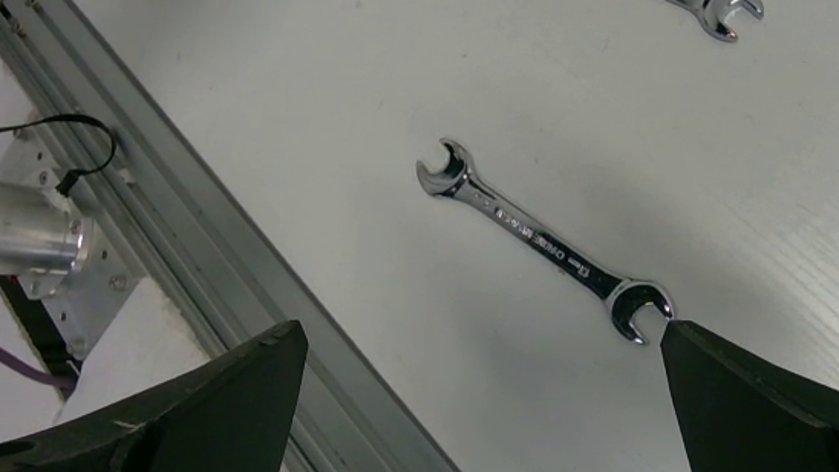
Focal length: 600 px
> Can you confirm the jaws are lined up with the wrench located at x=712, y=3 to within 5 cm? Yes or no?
No.
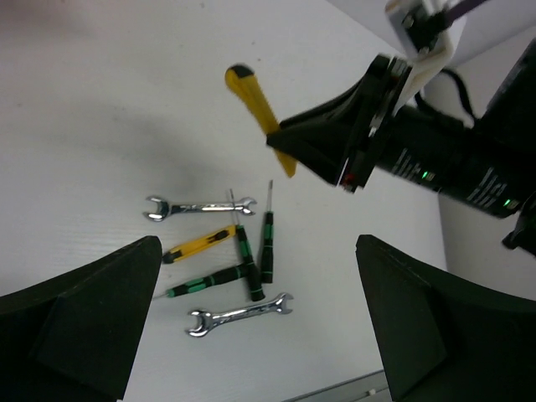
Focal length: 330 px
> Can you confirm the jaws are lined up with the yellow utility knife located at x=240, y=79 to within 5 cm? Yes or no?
Yes.
